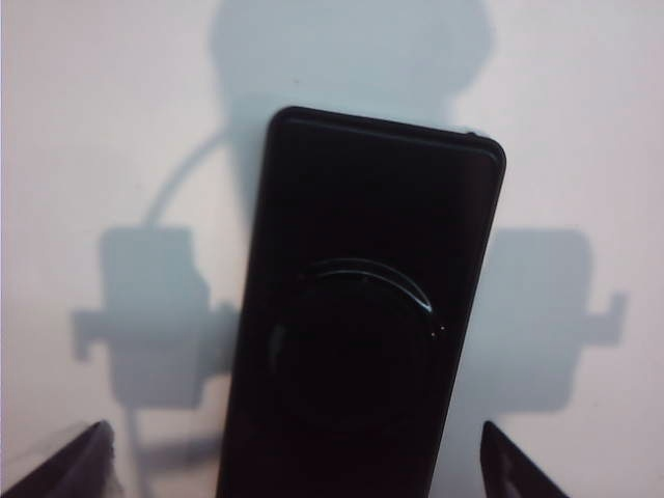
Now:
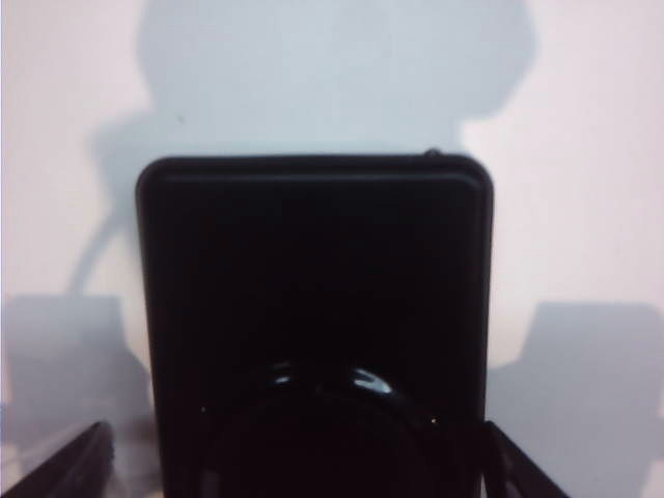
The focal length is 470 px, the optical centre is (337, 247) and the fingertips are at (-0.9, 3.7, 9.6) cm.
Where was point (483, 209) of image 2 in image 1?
[497, 178]
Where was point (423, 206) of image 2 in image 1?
[460, 169]
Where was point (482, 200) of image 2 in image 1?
[498, 171]
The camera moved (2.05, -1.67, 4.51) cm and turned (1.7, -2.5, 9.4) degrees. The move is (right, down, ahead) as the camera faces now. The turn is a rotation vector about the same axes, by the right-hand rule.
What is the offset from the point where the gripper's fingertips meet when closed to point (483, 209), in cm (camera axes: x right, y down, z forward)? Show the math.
Same point in image 1: (497, 178)
Lens distortion: small
Without the rotation = (497, 178) rotated by (-1.7, 2.5, -9.4) degrees = (507, 164)
Disparity in y = 164 - 209 = -45 px
Pixels from centre = 164 - 247 = -83 px
Depth = (focal length * move down - pixels from centre * move ahead) / disparity = (470 * (-1.67) - (-83) * 4.51) / (-45) = (-784.9 - (-374.33)) / (-45) = -410.57 / (-45) = 9.1 cm
Right of the camera = (x - centre x) * depth / focal length = (483 - 337) * 9.1 / 470 = 2.8 cm
Down from the camera = (y - centre y) * depth / focal length = (209 - 247) * 9.1 / 470 = -0.7 cm
Offset = (right, down, depth) - fingertips = (2.8, -0.7, 9.1) - (-0.9, 3.7, 9.6) = (3.7, -4.4, -0.5) cm
Between the fingers? no
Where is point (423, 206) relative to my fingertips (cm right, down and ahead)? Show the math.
Same point in image 1: (460, 169)
Lens distortion: small
Without the rotation = (460, 169) rotated by (-1.7, 2.5, -9.4) degrees = (468, 162)
Disparity in x = 468 - 423 = 45 px
Pixels from centre = 468 - 337 = 131 px
Depth = (focal length * move right - pixels from centre * move ahead) / disparity = (470 * 2.05 - 131 * 4.51) / 45 = (963.5 - 590.81) / 45 = 372.69 / 45 = 8.3 cm
Right of the camera = (x - centre x) * depth / focal length = (423 - 337) * 8.3 / 470 = 1.5 cm
Down from the camera = (y - centre y) * depth / focal length = (206 - 247) * 8.3 / 470 = -0.7 cm
Offset = (right, down, depth) - fingertips = (1.5, -0.7, 8.3) - (-0.9, 3.7, 9.6) = (2.4, -4.4, -1.3) cm
Between the fingers? no
